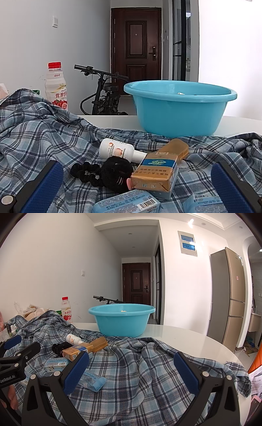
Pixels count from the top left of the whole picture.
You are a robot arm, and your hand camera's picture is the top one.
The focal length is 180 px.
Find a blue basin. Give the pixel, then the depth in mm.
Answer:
[178, 106], 353 mm

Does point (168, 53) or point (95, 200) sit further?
point (168, 53)

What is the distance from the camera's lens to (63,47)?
151.4cm

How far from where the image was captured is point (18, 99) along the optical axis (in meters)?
0.416

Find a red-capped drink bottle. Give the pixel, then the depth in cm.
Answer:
[56, 86], 48.0 cm

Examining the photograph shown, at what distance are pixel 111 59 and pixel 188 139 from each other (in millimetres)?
4081

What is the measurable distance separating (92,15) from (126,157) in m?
2.590

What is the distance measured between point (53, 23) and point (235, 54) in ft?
5.536

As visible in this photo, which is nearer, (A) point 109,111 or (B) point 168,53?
(A) point 109,111

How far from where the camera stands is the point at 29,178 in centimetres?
23.0

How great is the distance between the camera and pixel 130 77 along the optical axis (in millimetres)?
4312

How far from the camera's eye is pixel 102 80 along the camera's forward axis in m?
1.470

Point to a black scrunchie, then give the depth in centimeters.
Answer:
[86,170], 27.6 centimeters

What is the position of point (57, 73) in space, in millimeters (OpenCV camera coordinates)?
(-213, -95, 480)

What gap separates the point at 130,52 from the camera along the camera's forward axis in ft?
13.627

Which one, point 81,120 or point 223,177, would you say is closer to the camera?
point 223,177

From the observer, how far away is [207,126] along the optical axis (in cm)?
38.3

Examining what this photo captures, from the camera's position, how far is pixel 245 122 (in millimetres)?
517

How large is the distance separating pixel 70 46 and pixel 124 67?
104.13 inches

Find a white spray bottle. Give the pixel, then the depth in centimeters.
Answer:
(117, 149), 30.7 centimeters

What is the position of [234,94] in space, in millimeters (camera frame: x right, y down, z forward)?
(239, -28, 364)
